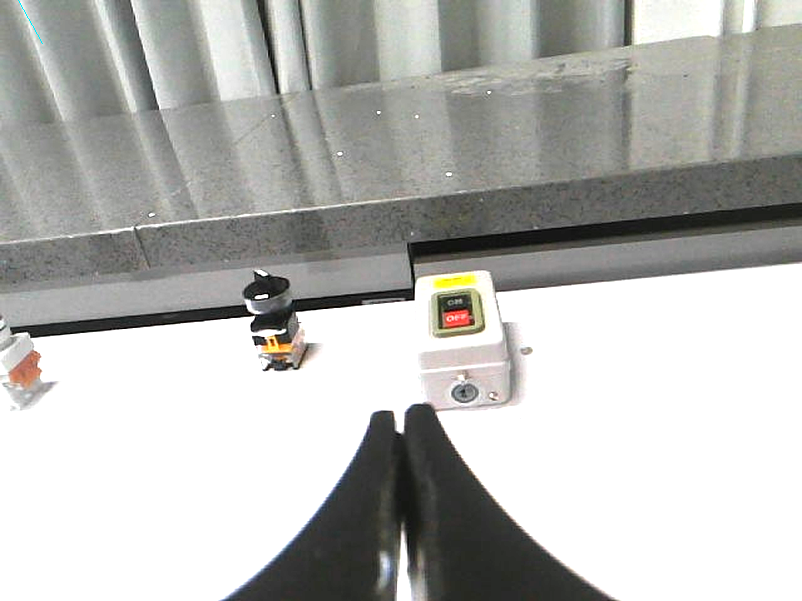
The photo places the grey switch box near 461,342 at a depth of 37 centimeters.
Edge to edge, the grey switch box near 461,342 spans 6 centimeters.
